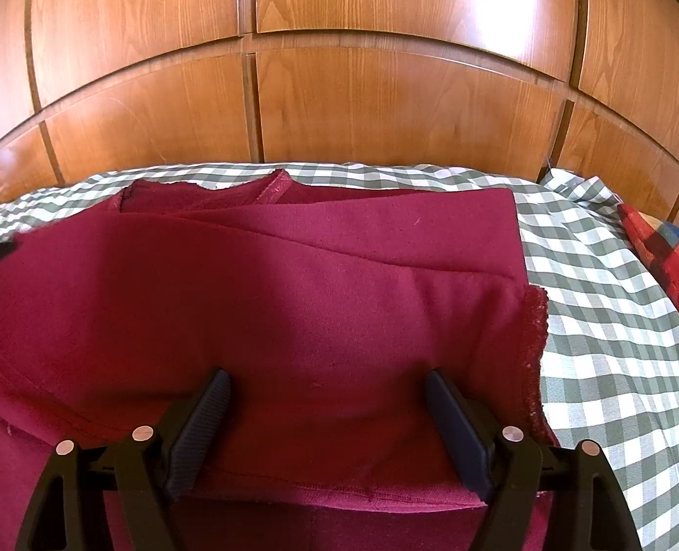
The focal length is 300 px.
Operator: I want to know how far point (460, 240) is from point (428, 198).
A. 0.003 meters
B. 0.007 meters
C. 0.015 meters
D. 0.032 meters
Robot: D
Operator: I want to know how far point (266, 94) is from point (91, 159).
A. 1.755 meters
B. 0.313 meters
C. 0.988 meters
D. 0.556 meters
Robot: B
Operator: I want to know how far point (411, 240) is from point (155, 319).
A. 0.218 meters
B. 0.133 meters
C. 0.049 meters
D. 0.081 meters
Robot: B
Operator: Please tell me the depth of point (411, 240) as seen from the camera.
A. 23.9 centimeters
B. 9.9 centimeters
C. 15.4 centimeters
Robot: C
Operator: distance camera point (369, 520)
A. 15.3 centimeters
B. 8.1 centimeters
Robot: B
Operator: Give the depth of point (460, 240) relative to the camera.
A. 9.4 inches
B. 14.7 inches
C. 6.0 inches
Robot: C
